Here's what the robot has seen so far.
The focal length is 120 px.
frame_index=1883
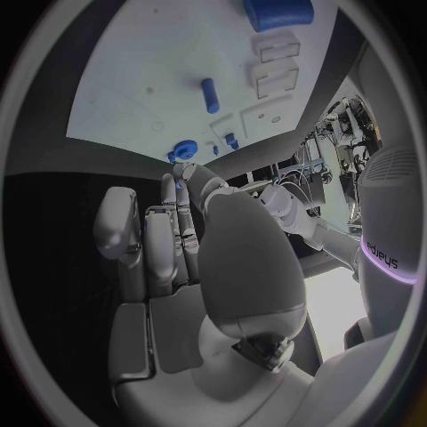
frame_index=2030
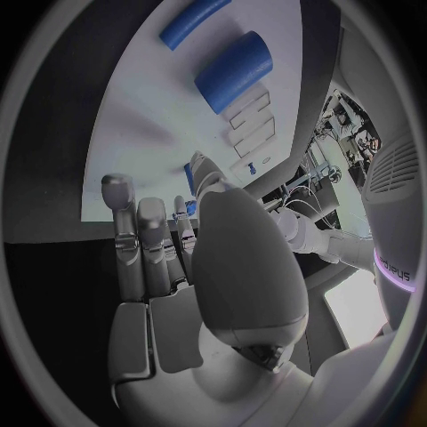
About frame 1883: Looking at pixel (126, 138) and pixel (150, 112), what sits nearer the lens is pixel (150, 112).
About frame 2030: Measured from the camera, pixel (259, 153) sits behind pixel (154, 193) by 36 mm.
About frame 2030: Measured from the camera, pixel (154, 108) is 84 mm away.
